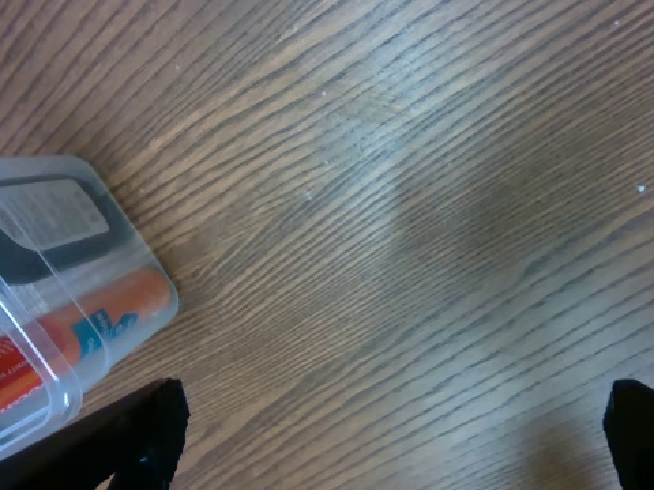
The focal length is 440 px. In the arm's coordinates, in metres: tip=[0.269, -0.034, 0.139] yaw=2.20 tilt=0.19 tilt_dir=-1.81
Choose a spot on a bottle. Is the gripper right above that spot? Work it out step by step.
Bottle: pixel (34, 218)
Going straight down, the gripper lands at: (426, 231)
Error right in the picture ~ -0.180 m
Error up in the picture ~ 0.014 m
Picture right, in the arm's axes = (cos(yaw), sin(yaw)) = (cos(2.20), sin(2.20)) = (-0.589, 0.808)
Picture up, in the arm's axes = (-sin(yaw), cos(yaw)) = (-0.808, -0.589)
Move = error right * picture right + error up * picture up = -0.180 * (-0.589, 0.808) + 0.014 * (-0.808, -0.589) = (0.095, -0.154) m
Goal = tip + move = (0.269, -0.034) + (0.095, -0.154) = (0.364, -0.188) m
Distance to move = sqrt(0.095**2 + (-0.154)**2) = 0.181 m
Lined up (within 0.02 m)? 0.181 >= 0.02, so no
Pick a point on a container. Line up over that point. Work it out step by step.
Container: pixel (68, 297)
Going straight down, the gripper lands at: (426, 231)
Error right in the picture ~ -0.157 m
Error up in the picture ~ -0.018 m
Picture right, in the arm's axes = (cos(yaw), sin(yaw)) = (cos(2.20), sin(2.20)) = (-0.589, 0.808)
Picture up, in the arm's axes = (-sin(yaw), cos(yaw)) = (-0.808, -0.589)
Move = error right * picture right + error up * picture up = -0.157 * (-0.589, 0.808) + (-0.018) * (-0.808, -0.589) = (0.107, -0.116) m
Goal = tip + move = (0.269, -0.034) + (0.107, -0.116) = (0.376, -0.150) m
Distance to move = sqrt(0.107**2 + (-0.116)**2) = 0.158 m
Lined up already (within 0.02 m)? 0.158 >= 0.02, so no
